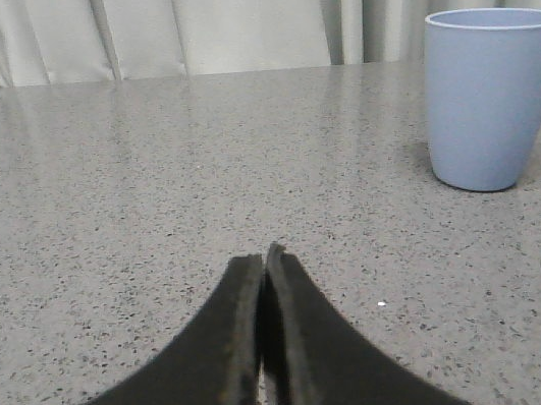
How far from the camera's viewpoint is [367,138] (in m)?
0.42

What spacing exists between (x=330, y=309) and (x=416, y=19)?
667 mm

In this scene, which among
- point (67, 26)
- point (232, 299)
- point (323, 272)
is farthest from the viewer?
point (67, 26)

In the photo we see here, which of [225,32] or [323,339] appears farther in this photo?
[225,32]

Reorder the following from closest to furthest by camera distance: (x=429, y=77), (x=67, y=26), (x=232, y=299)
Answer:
(x=232, y=299) → (x=429, y=77) → (x=67, y=26)

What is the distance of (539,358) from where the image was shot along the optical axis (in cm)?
20.2

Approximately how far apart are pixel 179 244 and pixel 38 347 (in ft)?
0.30

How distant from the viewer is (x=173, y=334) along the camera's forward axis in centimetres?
22.3

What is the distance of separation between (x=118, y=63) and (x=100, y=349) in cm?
50.8

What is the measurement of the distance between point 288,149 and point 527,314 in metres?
0.23

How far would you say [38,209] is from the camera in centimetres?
33.8

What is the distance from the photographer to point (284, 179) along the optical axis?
359 millimetres

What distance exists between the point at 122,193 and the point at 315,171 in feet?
0.46

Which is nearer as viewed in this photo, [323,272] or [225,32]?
[323,272]

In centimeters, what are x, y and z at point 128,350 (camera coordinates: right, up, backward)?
(-6.0, -6.3, -21.7)

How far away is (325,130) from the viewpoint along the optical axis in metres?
0.44

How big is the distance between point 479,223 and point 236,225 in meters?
0.14

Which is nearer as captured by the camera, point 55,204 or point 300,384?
point 300,384

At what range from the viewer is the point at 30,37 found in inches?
24.73

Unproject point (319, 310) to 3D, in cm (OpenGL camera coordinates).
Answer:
(0.9, -1.9, -9.0)

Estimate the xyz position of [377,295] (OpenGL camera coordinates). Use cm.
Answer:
(5.0, -4.4, -24.0)

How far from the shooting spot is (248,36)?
0.64m

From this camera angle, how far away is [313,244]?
11.06 inches
